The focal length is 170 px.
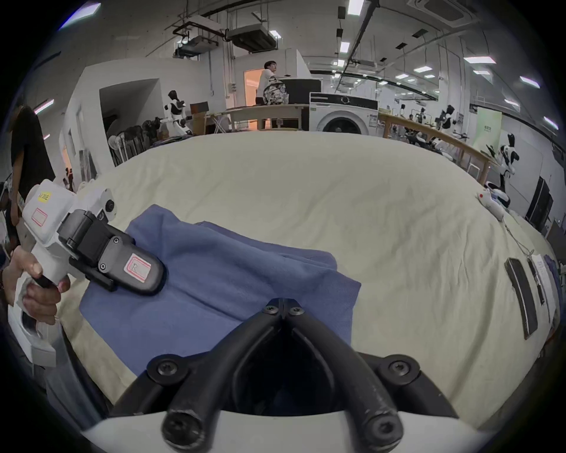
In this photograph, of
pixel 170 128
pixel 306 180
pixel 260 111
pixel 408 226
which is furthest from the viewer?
pixel 170 128

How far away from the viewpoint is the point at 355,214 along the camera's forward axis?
0.223 metres

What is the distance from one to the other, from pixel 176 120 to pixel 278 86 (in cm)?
292.0

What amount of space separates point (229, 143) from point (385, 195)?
0.615 m

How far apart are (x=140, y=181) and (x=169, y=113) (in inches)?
148.08

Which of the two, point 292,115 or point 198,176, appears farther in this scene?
point 292,115

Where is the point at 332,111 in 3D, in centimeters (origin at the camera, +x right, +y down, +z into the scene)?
(41.0, -95.7, 113.8)

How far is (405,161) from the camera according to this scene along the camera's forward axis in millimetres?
441

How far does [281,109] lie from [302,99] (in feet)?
5.148

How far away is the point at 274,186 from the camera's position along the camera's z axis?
289 millimetres

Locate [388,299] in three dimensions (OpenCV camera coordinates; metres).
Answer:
(0.101, 0.069, 0.130)

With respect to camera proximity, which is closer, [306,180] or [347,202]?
[347,202]

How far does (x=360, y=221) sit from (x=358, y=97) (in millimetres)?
1420

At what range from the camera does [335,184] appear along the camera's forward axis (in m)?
0.292

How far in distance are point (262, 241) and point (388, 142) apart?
2.941 feet

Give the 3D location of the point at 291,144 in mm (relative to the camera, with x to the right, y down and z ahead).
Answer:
(32, -292, 547)

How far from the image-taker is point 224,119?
15.538 ft

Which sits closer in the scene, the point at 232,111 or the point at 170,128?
the point at 232,111

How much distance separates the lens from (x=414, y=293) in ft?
0.415

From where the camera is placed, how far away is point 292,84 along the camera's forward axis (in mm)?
2208

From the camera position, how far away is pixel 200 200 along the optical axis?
264mm

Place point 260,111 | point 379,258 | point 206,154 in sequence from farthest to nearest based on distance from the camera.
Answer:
point 260,111, point 206,154, point 379,258

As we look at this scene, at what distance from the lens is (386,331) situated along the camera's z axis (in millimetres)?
108
